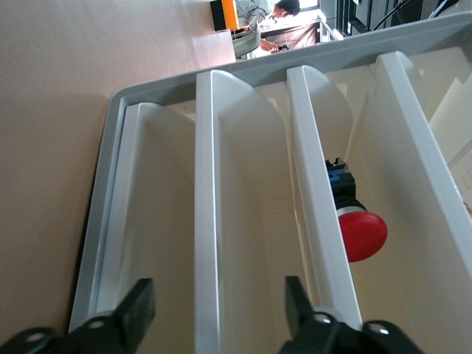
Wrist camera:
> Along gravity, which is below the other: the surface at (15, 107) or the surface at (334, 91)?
the surface at (15, 107)
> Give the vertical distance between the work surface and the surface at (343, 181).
~171mm
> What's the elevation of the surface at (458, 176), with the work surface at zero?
~268mm
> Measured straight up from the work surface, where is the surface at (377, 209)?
~198mm
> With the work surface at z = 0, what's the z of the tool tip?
~88mm
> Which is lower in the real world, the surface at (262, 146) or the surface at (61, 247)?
the surface at (61, 247)
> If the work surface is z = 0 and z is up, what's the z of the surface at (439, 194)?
~214mm
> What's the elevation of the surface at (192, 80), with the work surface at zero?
~75mm
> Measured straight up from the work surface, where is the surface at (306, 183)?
~145mm
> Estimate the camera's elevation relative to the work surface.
~129mm
